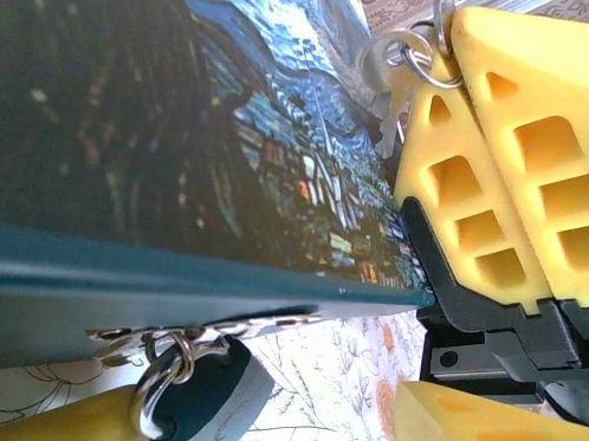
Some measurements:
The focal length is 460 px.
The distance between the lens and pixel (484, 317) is 11.5 centimeters.
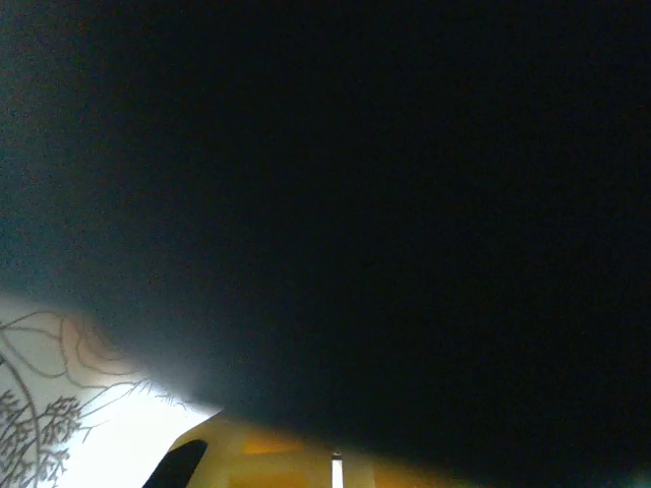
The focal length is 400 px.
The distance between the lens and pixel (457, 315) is 7.2 centimeters.
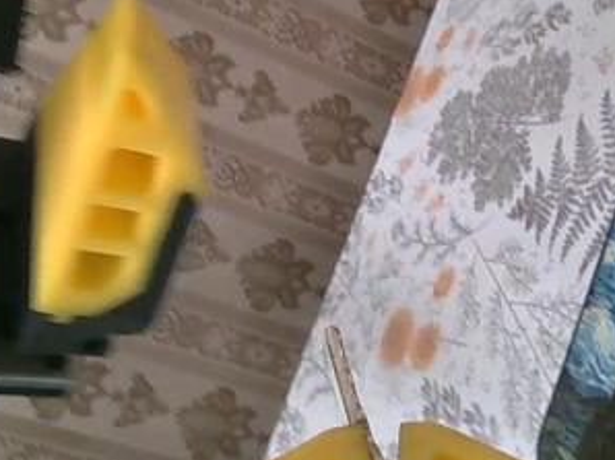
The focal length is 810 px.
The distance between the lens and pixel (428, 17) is 74.9 centimeters.
